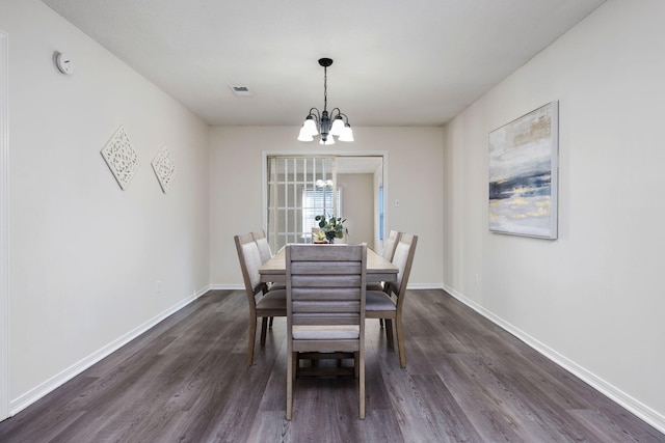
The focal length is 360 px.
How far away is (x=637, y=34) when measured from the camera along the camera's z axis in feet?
6.60

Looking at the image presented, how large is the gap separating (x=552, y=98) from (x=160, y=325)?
4003mm

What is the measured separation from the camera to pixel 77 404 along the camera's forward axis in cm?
208

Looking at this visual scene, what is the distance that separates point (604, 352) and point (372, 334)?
1712 millimetres

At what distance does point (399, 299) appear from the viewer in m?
2.59

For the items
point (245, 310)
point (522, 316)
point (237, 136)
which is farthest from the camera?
point (237, 136)

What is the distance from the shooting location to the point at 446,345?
2.99 metres

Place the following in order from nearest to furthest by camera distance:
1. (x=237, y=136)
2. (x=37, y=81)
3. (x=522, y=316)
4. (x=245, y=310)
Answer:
(x=37, y=81) < (x=522, y=316) < (x=245, y=310) < (x=237, y=136)

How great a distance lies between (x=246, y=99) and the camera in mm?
4090

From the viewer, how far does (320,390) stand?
2244 mm

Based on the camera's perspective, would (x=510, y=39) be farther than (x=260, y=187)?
No

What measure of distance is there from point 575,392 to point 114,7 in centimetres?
376

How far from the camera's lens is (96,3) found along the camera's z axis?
2.27 meters

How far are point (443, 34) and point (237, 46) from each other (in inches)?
61.6

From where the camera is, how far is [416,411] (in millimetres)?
1995

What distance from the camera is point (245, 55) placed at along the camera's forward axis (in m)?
3.00

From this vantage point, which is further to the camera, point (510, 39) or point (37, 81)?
point (510, 39)

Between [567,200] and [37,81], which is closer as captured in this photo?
[37,81]

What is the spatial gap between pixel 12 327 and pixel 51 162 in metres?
1.00

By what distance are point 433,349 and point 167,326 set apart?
2.51 meters

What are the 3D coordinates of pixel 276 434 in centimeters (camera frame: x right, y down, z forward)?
(-27, 105, 179)

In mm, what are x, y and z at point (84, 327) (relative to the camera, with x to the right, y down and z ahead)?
(-1765, 755, 2576)

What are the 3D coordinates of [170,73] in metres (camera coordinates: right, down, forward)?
(-1.50, -1.38, 3.37)
